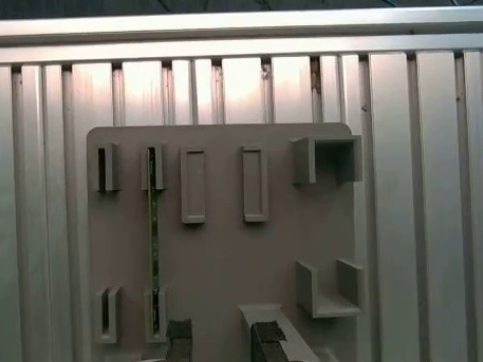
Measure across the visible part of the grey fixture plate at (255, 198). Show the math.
True size ≈ 20.3 cm
Edges: (91, 266), (352, 261)
Apparent size = sqrt((352 - 91)^2 + (266 - 261)^2) = 261 px
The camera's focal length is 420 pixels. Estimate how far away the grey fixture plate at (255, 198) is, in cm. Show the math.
Depth = focal length * true size / apparent size = 420 * 20.3 / 261 = 32.7 cm
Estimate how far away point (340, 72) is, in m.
0.34
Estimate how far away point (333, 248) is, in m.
0.33
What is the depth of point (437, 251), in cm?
33.5
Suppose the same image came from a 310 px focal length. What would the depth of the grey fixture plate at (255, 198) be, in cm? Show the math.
Depth = focal length * true size / apparent size = 310 * 20.3 / 261 = 24.1 cm
